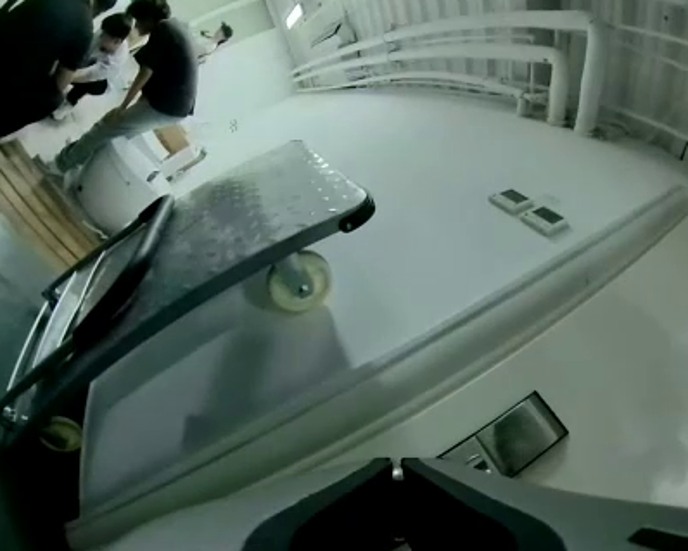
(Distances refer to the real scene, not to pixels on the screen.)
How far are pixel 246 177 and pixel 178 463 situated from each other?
671 mm

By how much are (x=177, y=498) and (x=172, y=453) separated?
94 mm

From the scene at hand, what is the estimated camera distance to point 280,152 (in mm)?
769

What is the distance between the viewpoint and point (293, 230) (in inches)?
15.35

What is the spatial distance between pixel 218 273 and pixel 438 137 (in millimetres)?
1045

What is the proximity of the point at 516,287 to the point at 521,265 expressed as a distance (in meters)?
0.094

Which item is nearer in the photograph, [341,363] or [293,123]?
[341,363]

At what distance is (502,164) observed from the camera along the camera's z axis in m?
0.737

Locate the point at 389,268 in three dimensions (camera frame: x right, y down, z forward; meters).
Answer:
(0.095, -0.016, 0.543)

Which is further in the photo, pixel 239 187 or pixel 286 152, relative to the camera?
pixel 286 152

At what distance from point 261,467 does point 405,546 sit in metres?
0.230

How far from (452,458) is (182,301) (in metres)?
0.419

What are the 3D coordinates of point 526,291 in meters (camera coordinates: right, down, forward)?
(0.300, 0.015, 0.371)

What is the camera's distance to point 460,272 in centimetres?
47.4

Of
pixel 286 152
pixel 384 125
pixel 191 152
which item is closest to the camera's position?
pixel 286 152

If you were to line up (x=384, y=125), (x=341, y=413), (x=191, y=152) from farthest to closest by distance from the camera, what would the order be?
(x=191, y=152)
(x=384, y=125)
(x=341, y=413)

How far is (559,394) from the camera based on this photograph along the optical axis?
0.238m

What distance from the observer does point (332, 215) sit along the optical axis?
0.390 metres

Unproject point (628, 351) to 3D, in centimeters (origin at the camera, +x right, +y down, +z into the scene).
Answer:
(40.3, 8.8, 23.1)

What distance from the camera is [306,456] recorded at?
30.6cm

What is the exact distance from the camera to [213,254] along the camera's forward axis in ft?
1.374

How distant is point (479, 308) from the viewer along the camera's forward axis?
0.373 metres

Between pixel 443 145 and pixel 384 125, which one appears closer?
pixel 443 145
